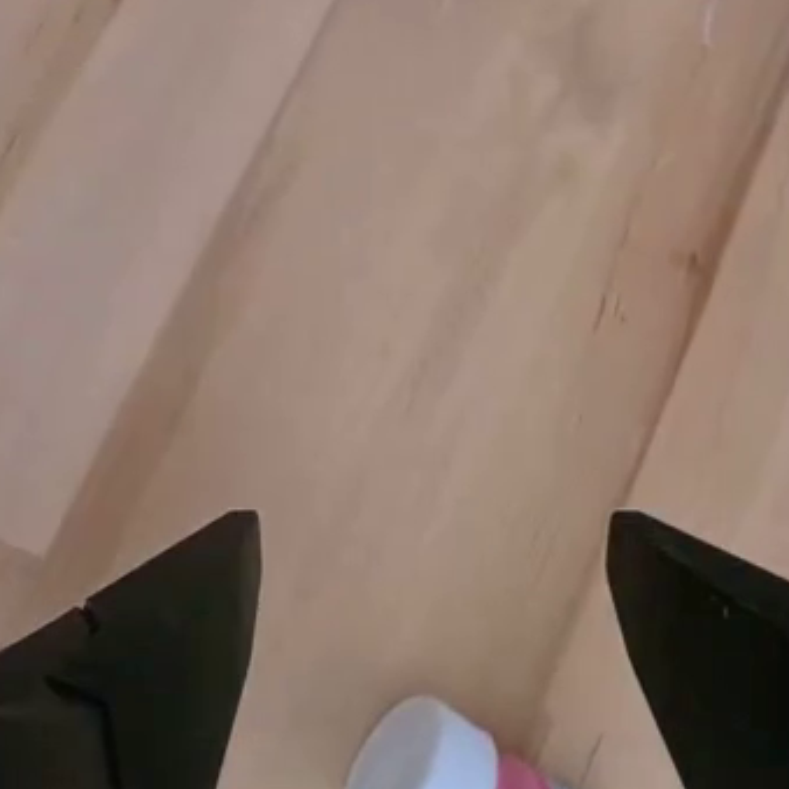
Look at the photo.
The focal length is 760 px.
- In the gripper's frame of reference, is the white cap up or down from the jaws' axis, and how much in mm? Answer in a sentence.
- The TCP, moving up or down in the tool frame to center on the white cap, needs to go 79 millimeters down.
- Approach-axis distance from fingertips to the white cap, please. In mm, please. Answer in a sentence.
- In the pointing direction, the distance still to close between the jaws and the white cap is 31 millimeters.
